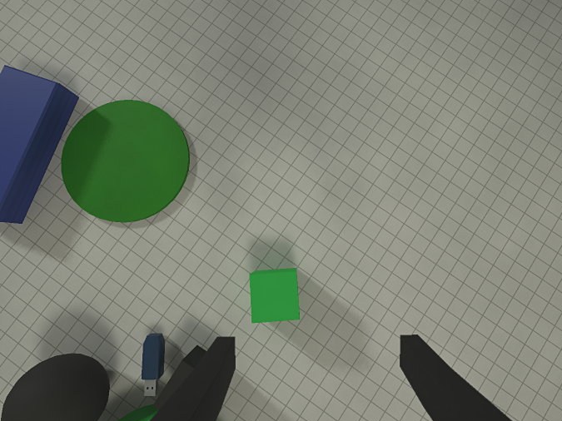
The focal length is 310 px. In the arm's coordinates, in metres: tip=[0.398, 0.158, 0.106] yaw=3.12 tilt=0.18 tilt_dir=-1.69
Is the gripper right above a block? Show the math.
Block: at (28, 136)
Where the gripper would land: (307, 307)
Gap right in the picture ≈ -0.208 m
Gap up in the picture ≈ 0.132 m
Picture right, in the arm's axes = (cos(yaw), sin(yaw)) = (cos(3.12), sin(3.12)) = (-1.000, 0.022)
Picture up, in the arm's axes = (-sin(yaw), cos(yaw)) = (-0.022, -1.000)
Move = gap right × picture right + gap up × picture up = -0.208 × (-1.000, 0.022) + 0.132 × (-0.022, -1.000) = (0.205, -0.137) m
Target = tip + move = (0.398, 0.158) + (0.205, -0.137) = (0.603, 0.021) m
Distance to move = √(0.205² + (-0.137)²) = 0.247 m
Lined up (within 0.02 m)? 0.247 ≥ 0.02, so no
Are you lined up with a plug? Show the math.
Plug: at (152, 363)
Where the gripper would land: (307, 307)
Gap right in the picture ≈ -0.115 m
Gap up in the picture ≈ -0.036 m
Picture right, in the arm's axes = (cos(yaw), sin(yaw)) = (cos(3.12), sin(3.12)) = (-1.000, 0.022)
Picture up, in the arm's axes = (-sin(yaw), cos(yaw)) = (-0.022, -1.000)
Move = gap right × picture right + gap up × picture up = -0.115 × (-1.000, 0.022) + (-0.036) × (-0.022, -1.000) = (0.116, 0.033) m
Target = tip + move = (0.398, 0.158) + (0.116, 0.033) = (0.514, 0.191) m
Distance to move = √(0.116² + 0.033²) = 0.121 m
Lined up (within 0.02 m)? 0.121 ≥ 0.02, so no
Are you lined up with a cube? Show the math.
Cube: at (274, 295)
Where the gripper would land: (307, 307)
Gap right in the picture ≈ -0.024 m
Gap up in the picture ≈ 0.014 m
Picture right, in the arm's axes = (cos(yaw), sin(yaw)) = (cos(3.12), sin(3.12)) = (-1.000, 0.022)
Picture up, in the arm's axes = (-sin(yaw), cos(yaw)) = (-0.022, -1.000)
Move = gap right × picture right + gap up × picture up = -0.024 × (-1.000, 0.022) + 0.014 × (-0.022, -1.000) = (0.024, -0.015) m
Target = tip + move = (0.398, 0.158) + (0.024, -0.015) = (0.422, 0.143) m
Distance to move = √(0.024² + (-0.015)²) = 0.028 m
Lined up (within 0.02 m)? 0.028 ≥ 0.02, so no
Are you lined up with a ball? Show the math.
Ball: at (57, 397)
Where the gripper would land: (307, 307)
Gap right in the picture ≈ -0.153 m
Gap up in the picture ≈ -0.041 m
Picture right, in the arm's axes = (cos(yaw), sin(yaw)) = (cos(3.12), sin(3.12)) = (-1.000, 0.022)
Picture up, in the arm's axes = (-sin(yaw), cos(yaw)) = (-0.022, -1.000)
Move = gap right × picture right + gap up × picture up = -0.153 × (-1.000, 0.022) + (-0.041) × (-0.022, -1.000) = (0.154, 0.038) m
Target = tip + move = (0.398, 0.158) + (0.154, 0.038) = (0.552, 0.196) m
Distance to move = √(0.154² + 0.038²) = 0.159 m
Lined up (within 0.02 m)? 0.159 ≥ 0.02, so no
